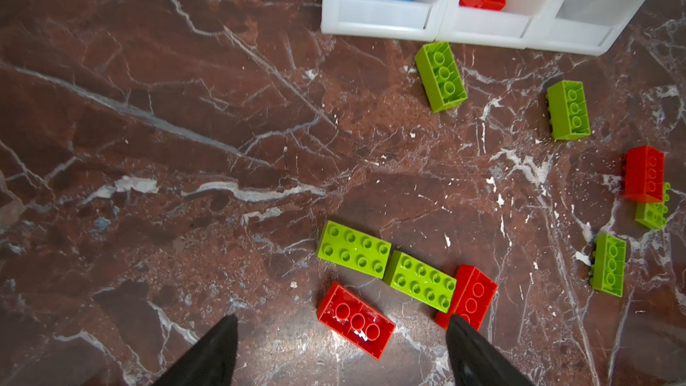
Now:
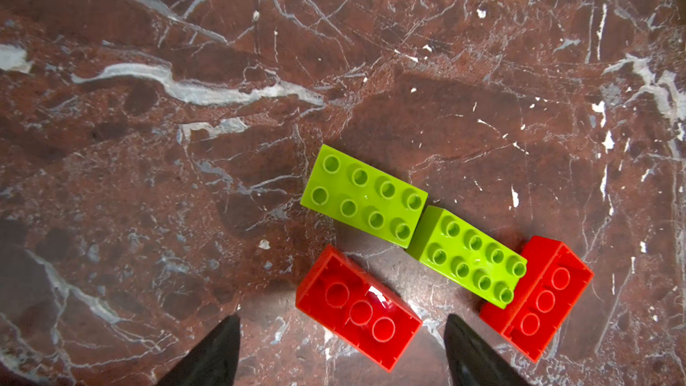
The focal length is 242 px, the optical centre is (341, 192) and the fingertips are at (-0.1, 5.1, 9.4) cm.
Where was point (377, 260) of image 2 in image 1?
[365, 288]
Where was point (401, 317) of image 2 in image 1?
[382, 324]
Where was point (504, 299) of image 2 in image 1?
[445, 306]
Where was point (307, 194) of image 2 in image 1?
[321, 250]
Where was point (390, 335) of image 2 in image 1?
[376, 335]
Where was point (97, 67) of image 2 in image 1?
[195, 186]
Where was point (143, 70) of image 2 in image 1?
[222, 185]
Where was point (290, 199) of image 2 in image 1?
[308, 253]
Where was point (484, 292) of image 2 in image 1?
[432, 302]
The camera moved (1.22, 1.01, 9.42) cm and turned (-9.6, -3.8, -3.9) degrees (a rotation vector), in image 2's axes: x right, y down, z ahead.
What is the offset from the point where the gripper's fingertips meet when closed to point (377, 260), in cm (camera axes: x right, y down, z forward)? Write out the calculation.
Same point in image 1: (365, 288)
Lens distortion: small, but non-square pixels can throw off triangulation
Depth by eye: about 15.1 cm
Right of the camera: about 2.3 cm
Down from the camera: about 3.9 cm
From the fingertips = (right, down, depth) - fingertips = (2.3, 3.9, 15.1) - (-0.1, 5.1, 9.4) = (2.4, -1.2, 5.7) cm
Is that point where the fingertips would close? no
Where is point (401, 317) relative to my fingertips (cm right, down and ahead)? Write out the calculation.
Same point in image 1: (382, 324)
Lens distortion: small, but non-square pixels can throw off triangulation
Depth by eye: about 13.3 cm
Right of the camera: about 3.3 cm
Down from the camera: about 6.4 cm
From the fingertips = (right, down, depth) - fingertips = (3.3, 6.4, 13.3) - (-0.1, 5.1, 9.4) = (3.4, 1.3, 3.9) cm
Is that point where the fingertips would close? no
